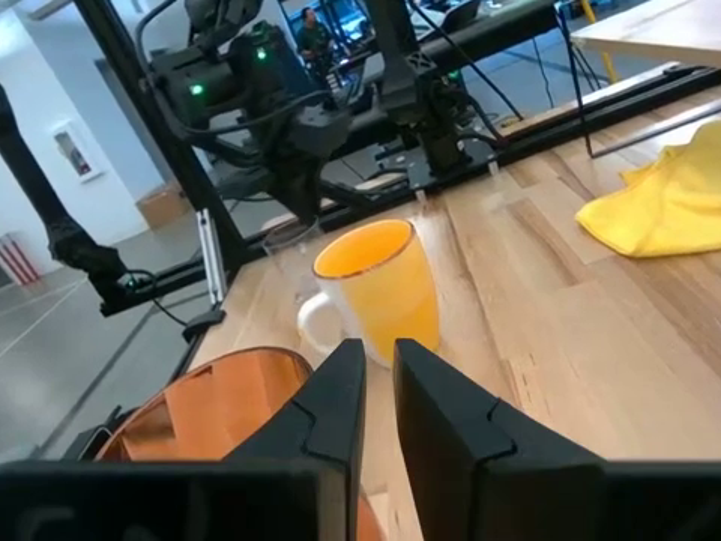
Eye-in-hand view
Measured from the camera, the spot at pixel (527, 302) is 41.5 centimeters away.
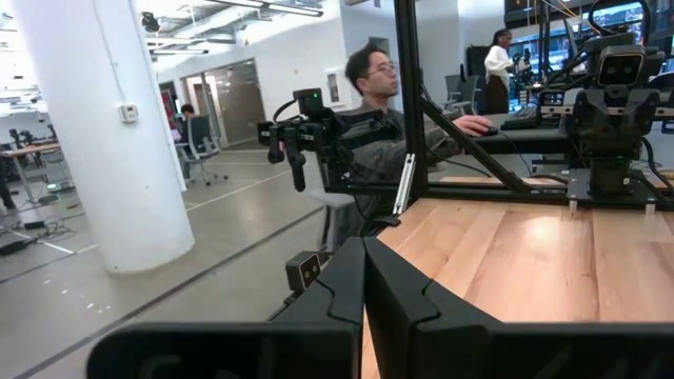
Measured from the camera, the spot at pixel (88, 77) is 215.7 centimeters away.
